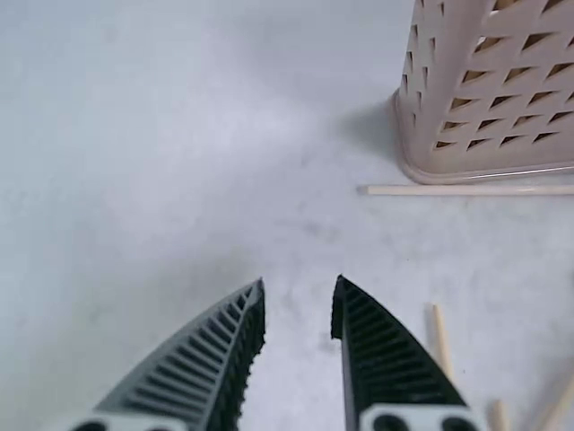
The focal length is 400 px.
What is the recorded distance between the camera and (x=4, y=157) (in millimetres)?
257

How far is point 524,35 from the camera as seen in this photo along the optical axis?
0.131m

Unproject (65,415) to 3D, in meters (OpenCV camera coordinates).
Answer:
(-0.105, 0.093, 0.191)

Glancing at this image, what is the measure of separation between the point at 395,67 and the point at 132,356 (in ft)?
0.719

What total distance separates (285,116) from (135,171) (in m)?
0.095

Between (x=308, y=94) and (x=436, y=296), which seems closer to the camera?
(x=436, y=296)

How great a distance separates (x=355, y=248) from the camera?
0.680ft

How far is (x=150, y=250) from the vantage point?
0.220 metres

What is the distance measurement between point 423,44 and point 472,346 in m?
0.132

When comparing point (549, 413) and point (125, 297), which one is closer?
point (549, 413)

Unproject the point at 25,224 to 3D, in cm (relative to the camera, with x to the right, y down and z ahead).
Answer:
(-15.2, 0.4, 23.6)

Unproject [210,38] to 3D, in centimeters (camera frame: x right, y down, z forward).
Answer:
(-5.3, -12.2, 27.7)

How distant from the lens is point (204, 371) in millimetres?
88

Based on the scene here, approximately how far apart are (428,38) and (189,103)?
153 millimetres

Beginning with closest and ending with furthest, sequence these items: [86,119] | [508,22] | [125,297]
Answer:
1. [508,22]
2. [125,297]
3. [86,119]

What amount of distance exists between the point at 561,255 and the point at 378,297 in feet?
0.292

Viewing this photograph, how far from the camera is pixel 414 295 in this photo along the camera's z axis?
0.195 meters

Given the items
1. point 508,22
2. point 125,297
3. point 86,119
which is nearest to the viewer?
point 508,22

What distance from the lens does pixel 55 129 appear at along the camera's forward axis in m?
0.261

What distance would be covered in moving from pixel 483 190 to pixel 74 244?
0.731 ft

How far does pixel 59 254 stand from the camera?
22.6cm

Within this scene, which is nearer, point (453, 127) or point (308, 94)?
point (453, 127)

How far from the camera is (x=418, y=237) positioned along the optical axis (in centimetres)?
20.6
